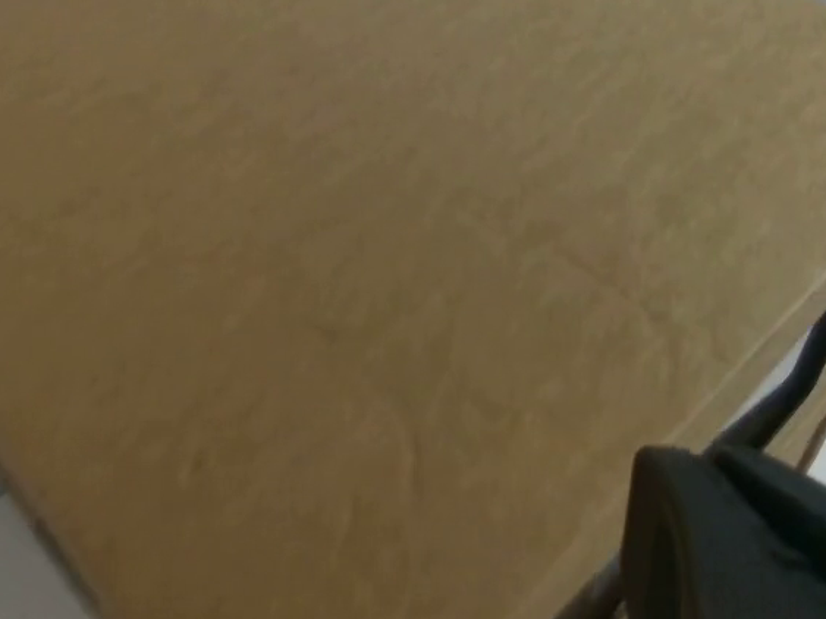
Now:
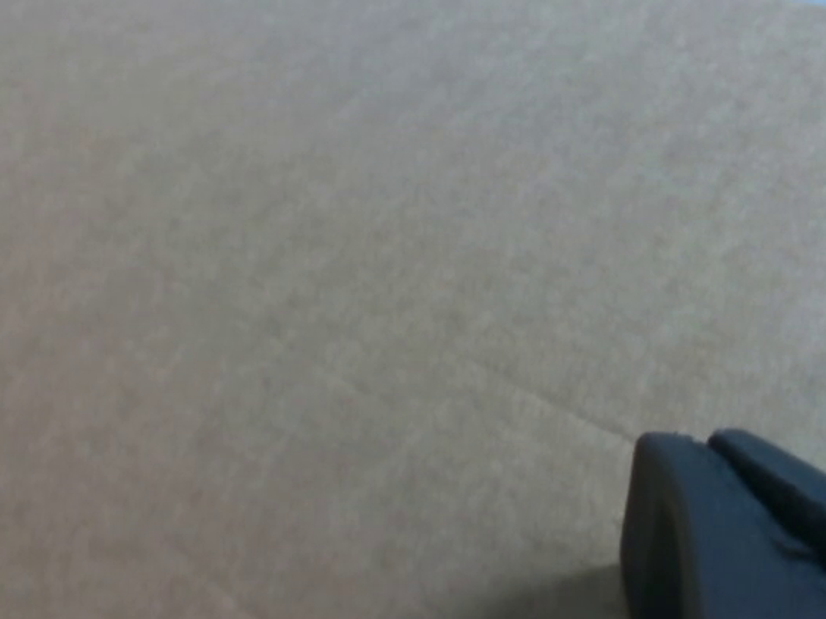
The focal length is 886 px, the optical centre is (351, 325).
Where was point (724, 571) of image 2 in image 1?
on the gripper
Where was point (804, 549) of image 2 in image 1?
on the gripper
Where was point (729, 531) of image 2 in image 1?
on the gripper
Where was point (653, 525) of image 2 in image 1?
on the gripper
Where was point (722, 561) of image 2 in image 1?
on the gripper
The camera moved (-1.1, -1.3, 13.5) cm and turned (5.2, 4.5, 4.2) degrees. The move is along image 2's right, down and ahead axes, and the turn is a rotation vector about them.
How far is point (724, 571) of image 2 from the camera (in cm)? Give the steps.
Same point in image 1: it moves with the camera, so can't triangulate
Estimated depth ≈ 8.2 cm
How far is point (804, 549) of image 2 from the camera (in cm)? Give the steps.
Same point in image 1: it moves with the camera, so can't triangulate
Estimated depth ≈ 8.7 cm
